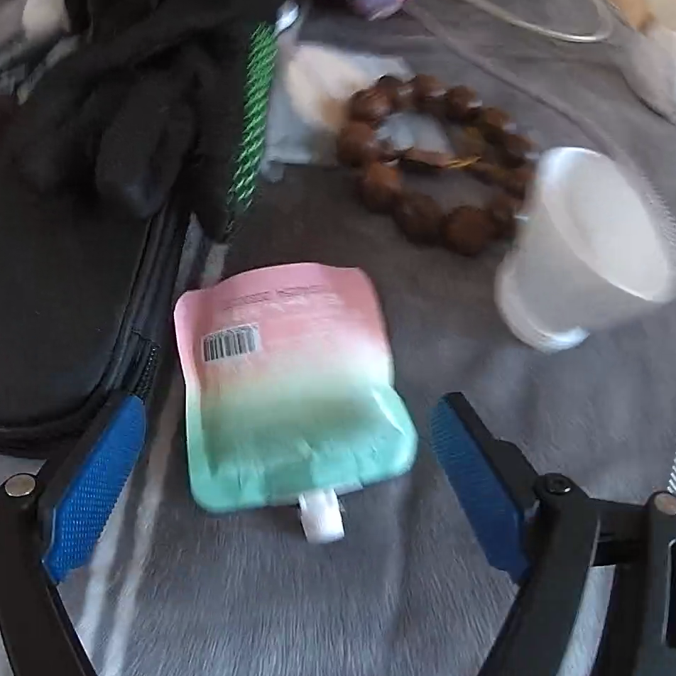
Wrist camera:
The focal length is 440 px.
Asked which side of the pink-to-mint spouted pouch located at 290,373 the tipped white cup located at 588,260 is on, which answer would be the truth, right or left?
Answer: right
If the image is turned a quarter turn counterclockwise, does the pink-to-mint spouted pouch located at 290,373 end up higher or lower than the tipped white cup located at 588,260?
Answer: lower
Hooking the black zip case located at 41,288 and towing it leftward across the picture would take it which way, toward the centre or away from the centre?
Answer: away from the centre
